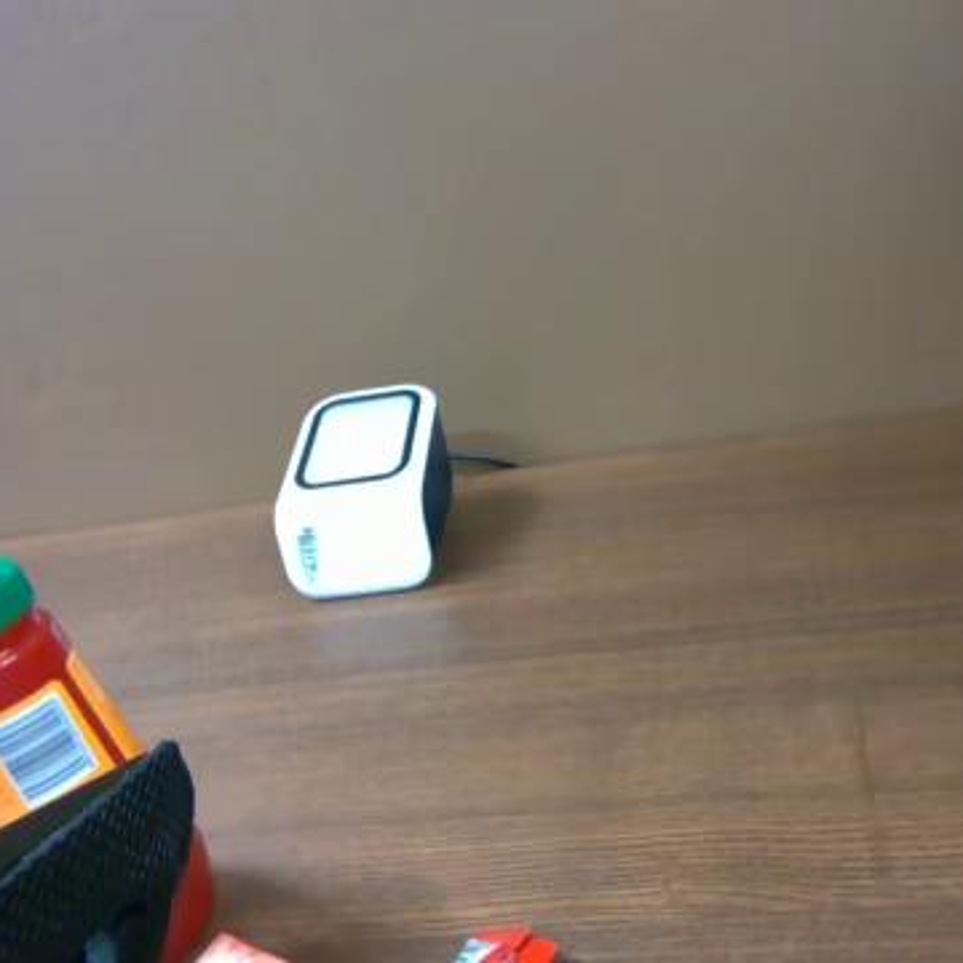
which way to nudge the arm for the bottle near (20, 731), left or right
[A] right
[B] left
B
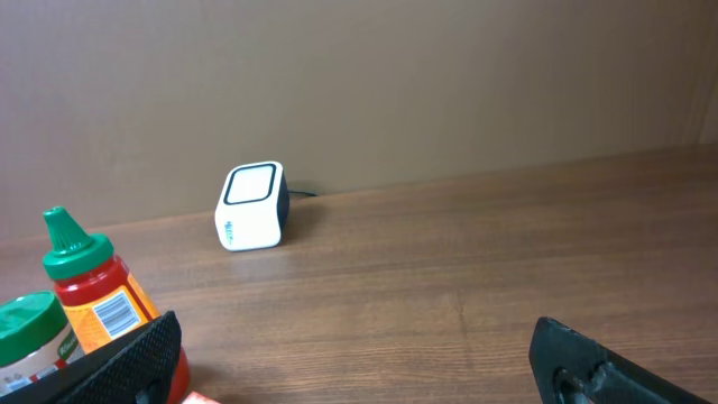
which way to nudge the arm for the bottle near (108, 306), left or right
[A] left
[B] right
A
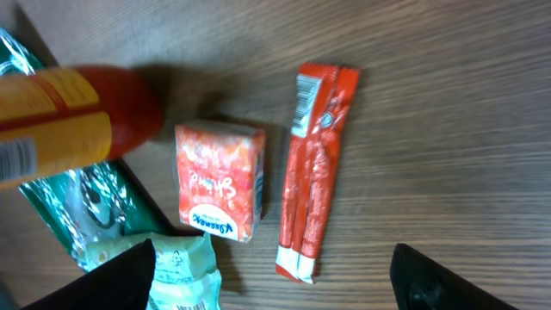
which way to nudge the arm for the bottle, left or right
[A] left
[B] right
A
